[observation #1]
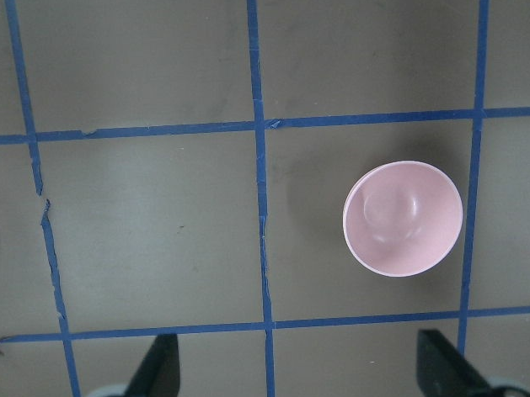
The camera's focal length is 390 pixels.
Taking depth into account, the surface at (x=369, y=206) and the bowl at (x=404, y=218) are 1.6 inches apart.
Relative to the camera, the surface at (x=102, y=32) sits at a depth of 15.5 inches.
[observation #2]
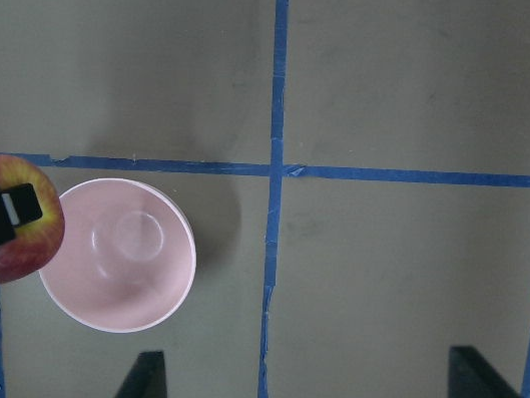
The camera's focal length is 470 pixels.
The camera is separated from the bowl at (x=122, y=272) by 16.0 inches.
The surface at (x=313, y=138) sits 14.9 inches from the camera.
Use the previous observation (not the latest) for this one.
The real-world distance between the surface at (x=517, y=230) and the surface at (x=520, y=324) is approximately 4.8 inches.
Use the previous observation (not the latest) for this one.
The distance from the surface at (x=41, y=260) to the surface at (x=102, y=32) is 10.2 inches.
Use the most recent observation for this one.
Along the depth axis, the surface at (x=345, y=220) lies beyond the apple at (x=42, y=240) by 4.8 inches.
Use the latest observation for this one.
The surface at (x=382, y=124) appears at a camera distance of 14.8 inches.
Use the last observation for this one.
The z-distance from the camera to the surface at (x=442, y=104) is 14.6 inches.
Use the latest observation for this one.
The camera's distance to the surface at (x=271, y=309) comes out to 16.1 inches.
